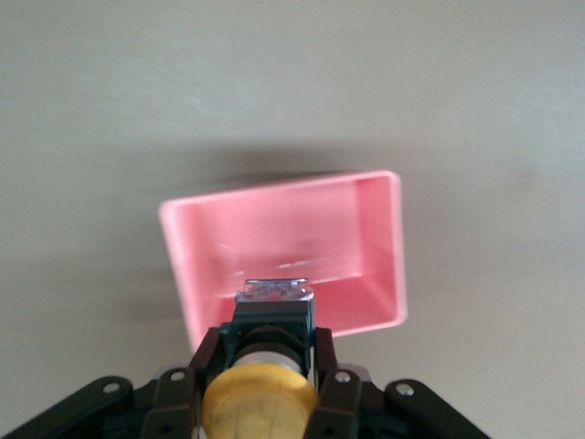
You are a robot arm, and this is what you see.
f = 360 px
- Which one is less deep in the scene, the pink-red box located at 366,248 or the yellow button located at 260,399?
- The closer one is the yellow button.
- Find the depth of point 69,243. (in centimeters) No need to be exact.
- 28 centimeters from the camera.
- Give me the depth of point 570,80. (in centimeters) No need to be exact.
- Estimated at 30 centimeters.
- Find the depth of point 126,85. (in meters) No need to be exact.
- Roughly 0.26 meters.
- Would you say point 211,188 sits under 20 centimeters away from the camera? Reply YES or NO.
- NO.
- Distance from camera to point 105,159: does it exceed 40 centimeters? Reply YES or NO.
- NO.
